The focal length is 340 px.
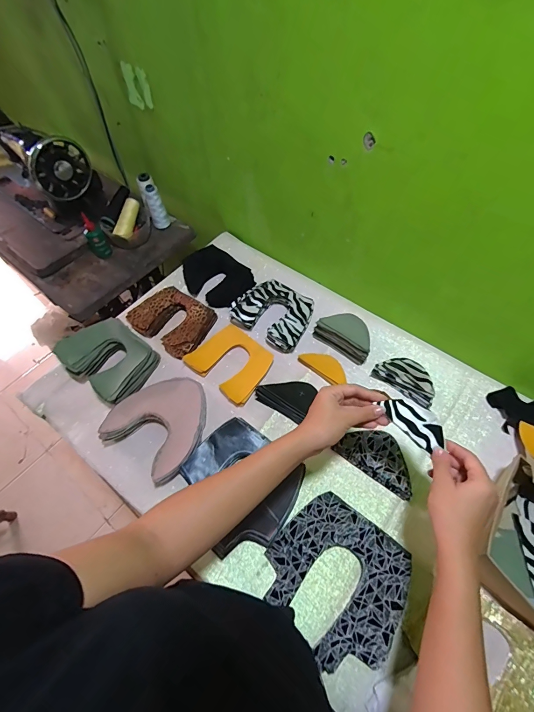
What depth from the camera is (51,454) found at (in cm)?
141.7

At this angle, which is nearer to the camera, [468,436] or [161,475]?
[161,475]

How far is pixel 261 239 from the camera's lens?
0.87 metres

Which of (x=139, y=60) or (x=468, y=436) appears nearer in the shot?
(x=468, y=436)

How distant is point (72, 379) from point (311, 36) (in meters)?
0.72

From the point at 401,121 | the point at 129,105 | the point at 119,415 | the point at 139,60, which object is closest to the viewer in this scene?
the point at 401,121

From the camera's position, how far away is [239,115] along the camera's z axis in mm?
675

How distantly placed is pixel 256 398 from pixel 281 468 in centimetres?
26.7

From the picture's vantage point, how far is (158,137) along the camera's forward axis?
0.90 m

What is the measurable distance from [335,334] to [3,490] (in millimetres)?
1451

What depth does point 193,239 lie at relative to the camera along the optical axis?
96.9 centimetres

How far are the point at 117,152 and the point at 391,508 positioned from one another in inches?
45.33

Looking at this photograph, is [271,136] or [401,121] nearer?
[401,121]

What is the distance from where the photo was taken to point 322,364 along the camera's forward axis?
2.303 feet

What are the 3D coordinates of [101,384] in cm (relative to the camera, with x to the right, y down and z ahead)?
(-31.8, 5.4, 66.1)

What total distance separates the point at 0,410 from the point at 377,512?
5.663 ft

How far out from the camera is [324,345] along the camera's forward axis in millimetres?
730

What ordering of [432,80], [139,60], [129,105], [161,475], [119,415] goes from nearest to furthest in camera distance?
[432,80], [161,475], [119,415], [139,60], [129,105]

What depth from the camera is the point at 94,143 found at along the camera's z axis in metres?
1.26

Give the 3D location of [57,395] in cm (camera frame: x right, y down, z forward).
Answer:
(-42.7, 8.1, 70.1)

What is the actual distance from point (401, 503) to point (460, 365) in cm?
30.3

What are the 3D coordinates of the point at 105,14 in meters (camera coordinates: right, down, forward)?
(-0.347, -0.733, 0.739)

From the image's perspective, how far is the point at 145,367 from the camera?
2.240 ft
